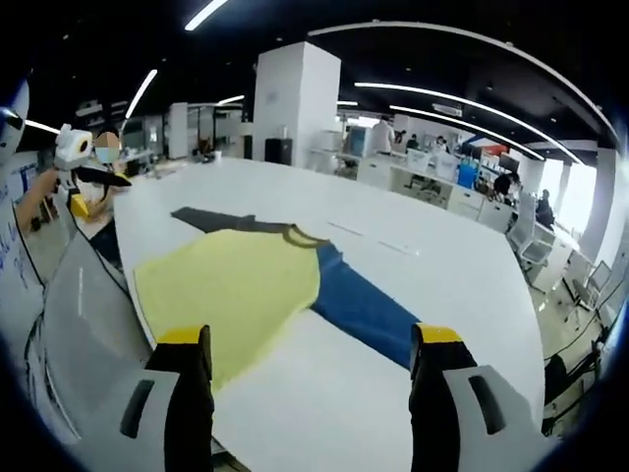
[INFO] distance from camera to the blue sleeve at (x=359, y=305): 0.35 m
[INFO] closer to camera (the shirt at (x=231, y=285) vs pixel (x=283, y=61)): the shirt at (x=231, y=285)
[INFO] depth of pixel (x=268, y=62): 2.49 m
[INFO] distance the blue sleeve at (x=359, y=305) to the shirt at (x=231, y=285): 0.24 m
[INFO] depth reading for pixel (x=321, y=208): 0.75 m
